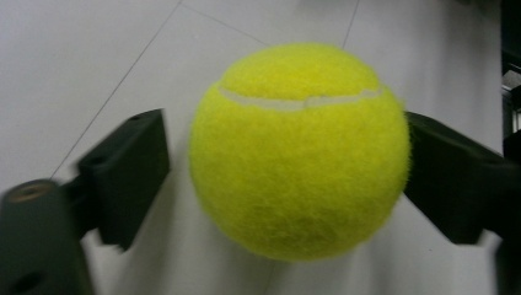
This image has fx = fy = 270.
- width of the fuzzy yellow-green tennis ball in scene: 0.05m
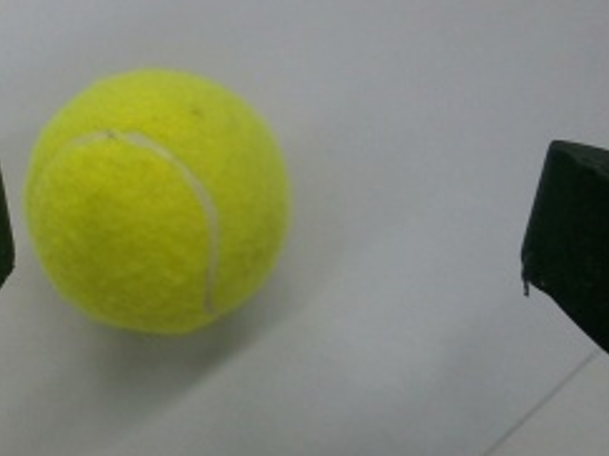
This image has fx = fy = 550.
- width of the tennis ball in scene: 0.06m
